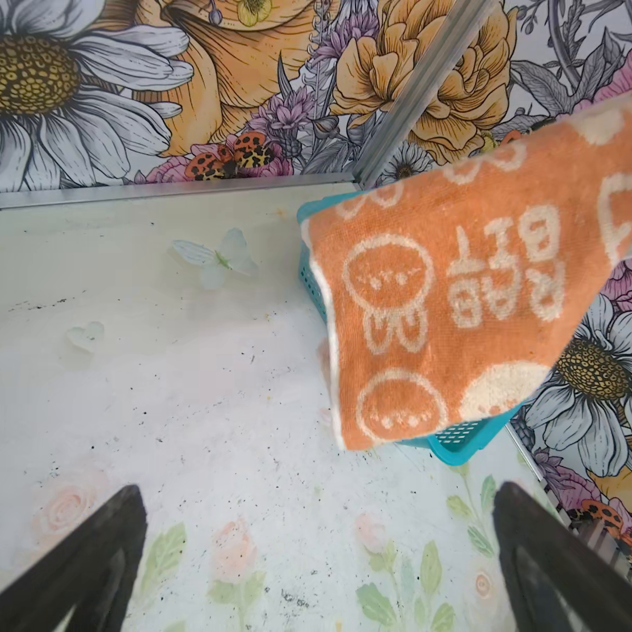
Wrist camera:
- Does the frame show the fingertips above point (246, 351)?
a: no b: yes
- a: no
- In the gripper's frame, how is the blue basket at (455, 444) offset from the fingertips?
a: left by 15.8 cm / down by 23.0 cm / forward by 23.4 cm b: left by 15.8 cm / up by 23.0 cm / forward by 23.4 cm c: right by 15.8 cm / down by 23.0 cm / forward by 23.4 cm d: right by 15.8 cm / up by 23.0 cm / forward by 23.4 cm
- c: right by 15.8 cm / down by 23.0 cm / forward by 23.4 cm
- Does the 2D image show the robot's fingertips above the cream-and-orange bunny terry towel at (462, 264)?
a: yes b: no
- b: no
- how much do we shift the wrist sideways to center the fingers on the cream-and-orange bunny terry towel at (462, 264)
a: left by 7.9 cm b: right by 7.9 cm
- b: right by 7.9 cm
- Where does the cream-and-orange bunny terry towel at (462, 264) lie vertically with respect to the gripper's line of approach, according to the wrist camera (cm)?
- Up by 1.9 cm
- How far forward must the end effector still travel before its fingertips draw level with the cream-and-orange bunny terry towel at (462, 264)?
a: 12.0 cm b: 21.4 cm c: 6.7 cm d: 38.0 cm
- a: 12.0 cm
